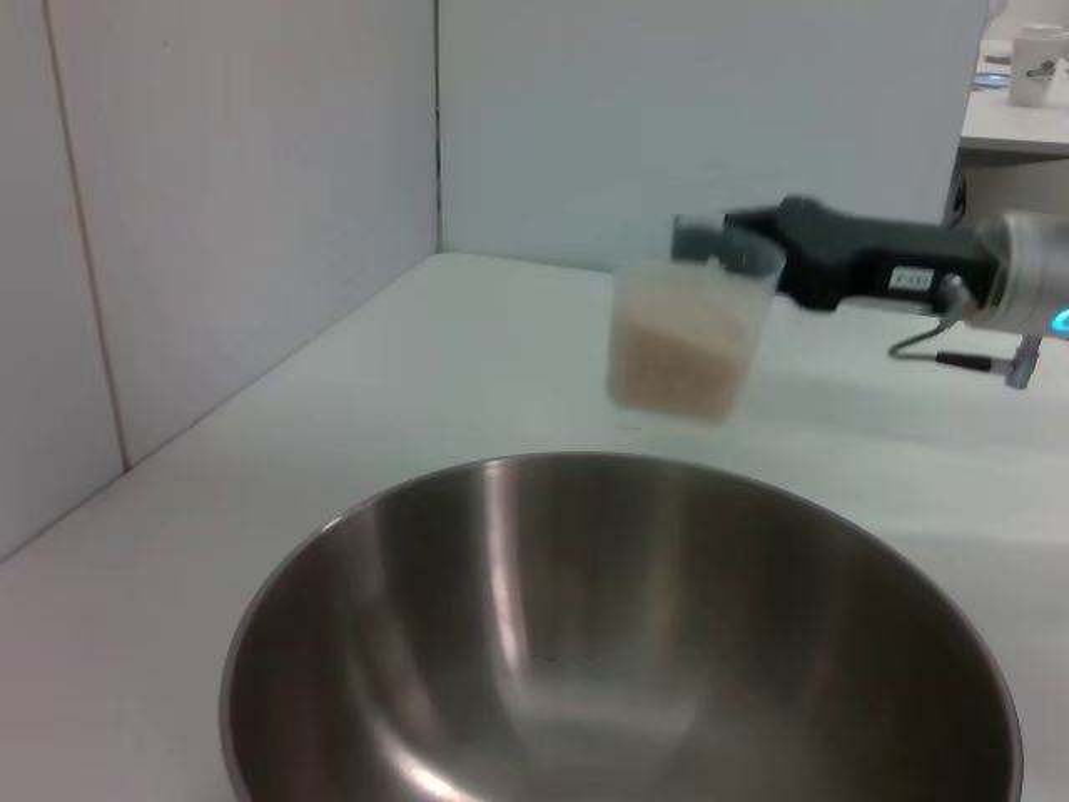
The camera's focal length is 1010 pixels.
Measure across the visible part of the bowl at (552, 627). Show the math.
Real size ≈ 22.0 cm
Opposite edges: (239, 628), (971, 628)
Size in the image = 971 − 239 = 732 px
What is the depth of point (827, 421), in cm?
62.0
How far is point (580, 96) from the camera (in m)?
0.795
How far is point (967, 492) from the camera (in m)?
0.552
